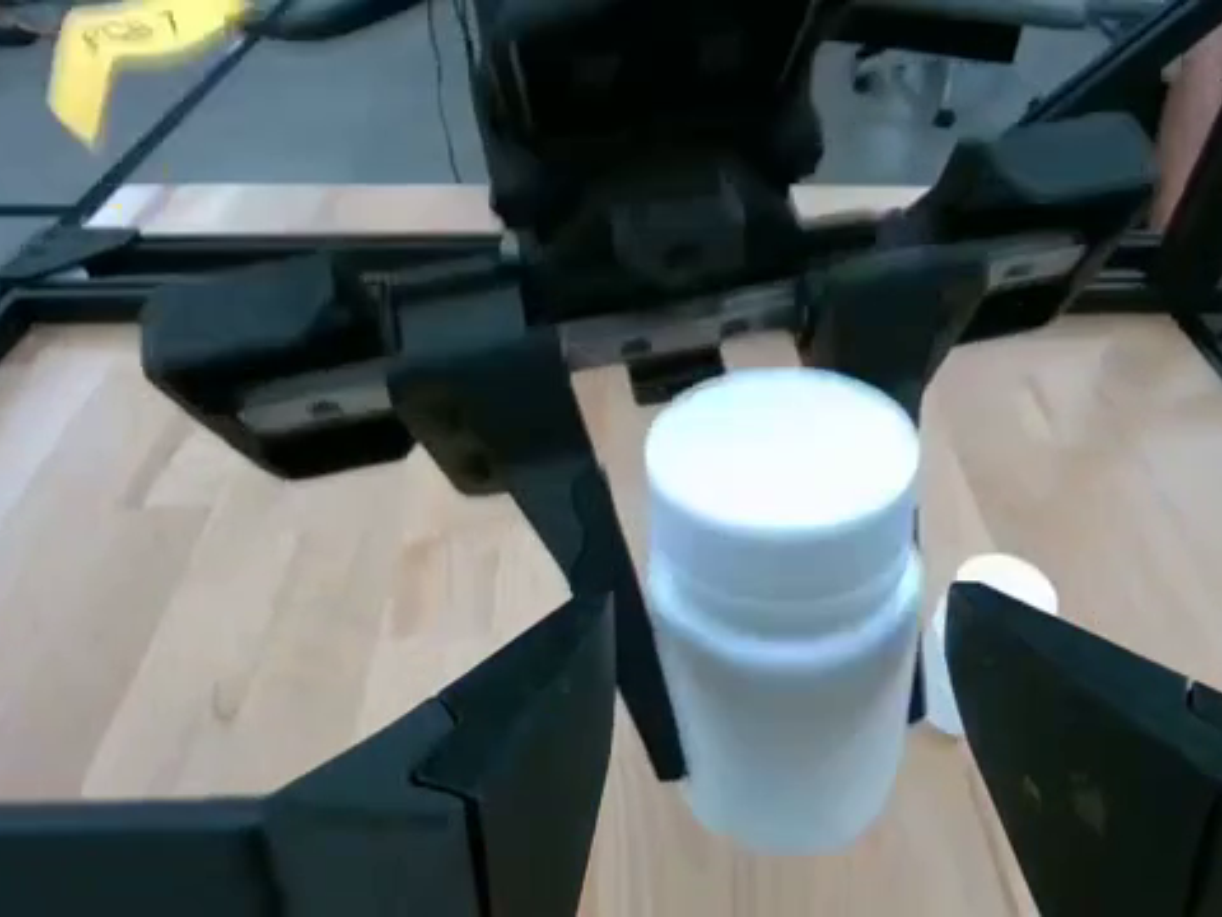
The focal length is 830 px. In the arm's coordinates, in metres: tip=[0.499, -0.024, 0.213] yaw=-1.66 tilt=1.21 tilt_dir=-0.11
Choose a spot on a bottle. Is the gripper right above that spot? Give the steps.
Bottle: at (785, 612)
Where the gripper would land: (775, 612)
Offset right in the image: about 0.000 m
Offset up in the image: about -0.007 m
Image right, in the arm's axes = (cos(yaw), sin(yaw)) = (cos(-1.66), sin(-1.66)) = (-0.089, -0.996)
Image up, in the arm's axes = (-sin(yaw), cos(yaw)) = (0.996, -0.089)
Move = offset right * image right + offset up * image up = 0.000 * (-0.089, -0.996) + (-0.007) * (0.996, -0.089) = (-0.007, 0.001) m
Goal = tip + move = (0.499, -0.024) + (-0.007, 0.001) = (0.492, -0.023) m
Length of the move = sqrt((-0.007)^2 + 0.001^2) = 0.007 m
Lined up (within 0.02 m)? 0.007 < 0.02, so yes
